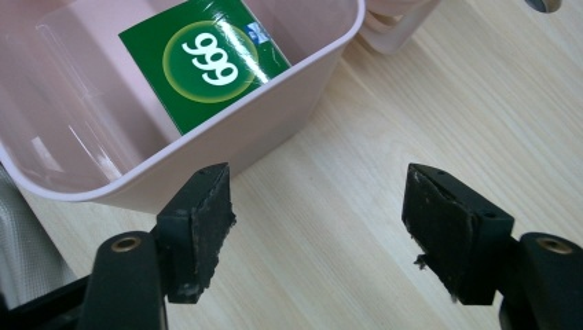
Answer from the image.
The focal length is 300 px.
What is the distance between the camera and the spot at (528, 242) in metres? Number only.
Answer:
0.063
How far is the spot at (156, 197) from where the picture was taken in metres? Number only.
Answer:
0.139
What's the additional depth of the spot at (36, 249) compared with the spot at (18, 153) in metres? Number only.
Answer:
0.125
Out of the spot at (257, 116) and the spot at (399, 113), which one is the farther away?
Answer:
spot at (399, 113)
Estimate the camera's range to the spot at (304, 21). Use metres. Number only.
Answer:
0.193
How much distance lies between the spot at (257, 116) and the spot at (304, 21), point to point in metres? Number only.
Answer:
0.090
